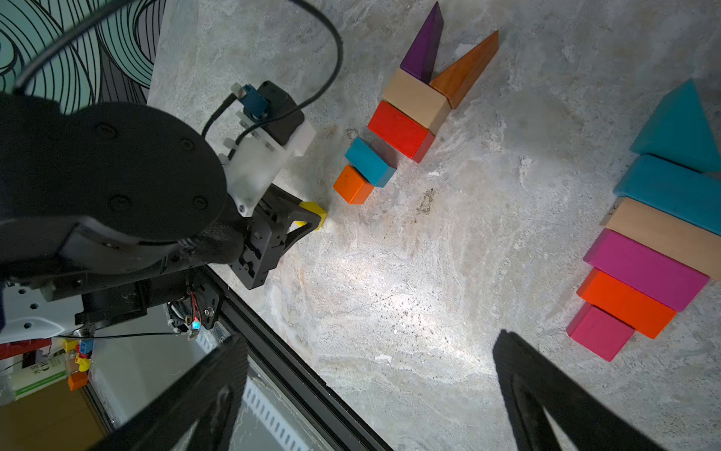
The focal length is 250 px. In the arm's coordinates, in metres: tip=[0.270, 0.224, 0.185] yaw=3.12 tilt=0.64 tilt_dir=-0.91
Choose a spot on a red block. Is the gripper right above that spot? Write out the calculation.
Red block: pixel (400, 128)
Where the gripper would land: (442, 279)
Error right in the image ≈ -0.037 m
Error up in the image ≈ 0.138 m
Image right, in the arm's axes = (cos(yaw), sin(yaw)) = (cos(3.12), sin(3.12)) = (-1.000, 0.022)
Image up, in the arm's axes = (-sin(yaw), cos(yaw)) = (-0.022, -1.000)
Move = error right * image right + error up * image up = -0.037 * (-1.000, 0.022) + 0.138 * (-0.022, -1.000) = (0.034, -0.139) m
Target = tip + move = (0.270, 0.224) + (0.034, -0.139) = (0.304, 0.085) m
Distance to move = sqrt(0.034^2 + (-0.139)^2) = 0.143 m
Lined up (within 0.02 m)? 0.143 >= 0.02, so no
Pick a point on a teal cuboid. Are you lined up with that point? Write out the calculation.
Teal cuboid: pixel (368, 160)
Where the gripper would land: (442, 279)
Error right in the image ≈ -0.071 m
Error up in the image ≈ 0.113 m
Image right, in the arm's axes = (cos(yaw), sin(yaw)) = (cos(3.12), sin(3.12)) = (-1.000, 0.022)
Image up, in the arm's axes = (-sin(yaw), cos(yaw)) = (-0.022, -1.000)
Move = error right * image right + error up * image up = -0.071 * (-1.000, 0.022) + 0.113 * (-0.022, -1.000) = (0.069, -0.115) m
Target = tip + move = (0.270, 0.224) + (0.069, -0.115) = (0.339, 0.109) m
Distance to move = sqrt(0.069^2 + (-0.115)^2) = 0.134 m
Lined up (within 0.02 m)? 0.134 >= 0.02, so no
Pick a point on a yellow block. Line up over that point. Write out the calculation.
Yellow block: pixel (314, 213)
Where the gripper would land: (442, 279)
Error right in the image ≈ -0.141 m
Error up in the image ≈ 0.063 m
Image right, in the arm's axes = (cos(yaw), sin(yaw)) = (cos(3.12), sin(3.12)) = (-1.000, 0.022)
Image up, in the arm's axes = (-sin(yaw), cos(yaw)) = (-0.022, -1.000)
Move = error right * image right + error up * image up = -0.141 * (-1.000, 0.022) + 0.063 * (-0.022, -1.000) = (0.140, -0.066) m
Target = tip + move = (0.270, 0.224) + (0.140, -0.066) = (0.410, 0.158) m
Distance to move = sqrt(0.140^2 + (-0.066)^2) = 0.155 m
Already lined up (within 0.02 m)? 0.155 >= 0.02, so no
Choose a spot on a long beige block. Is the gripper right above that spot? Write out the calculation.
Long beige block: pixel (659, 230)
Where the gripper would land: (442, 279)
Error right in the image ≈ 0.151 m
Error up in the image ≈ 0.049 m
Image right, in the arm's axes = (cos(yaw), sin(yaw)) = (cos(3.12), sin(3.12)) = (-1.000, 0.022)
Image up, in the arm's axes = (-sin(yaw), cos(yaw)) = (-0.022, -1.000)
Move = error right * image right + error up * image up = 0.151 * (-1.000, 0.022) + 0.049 * (-0.022, -1.000) = (-0.152, -0.046) m
Target = tip + move = (0.270, 0.224) + (-0.152, -0.046) = (0.118, 0.178) m
Distance to move = sqrt((-0.152)^2 + (-0.046)^2) = 0.159 m
Lined up (within 0.02 m)? 0.159 >= 0.02, so no
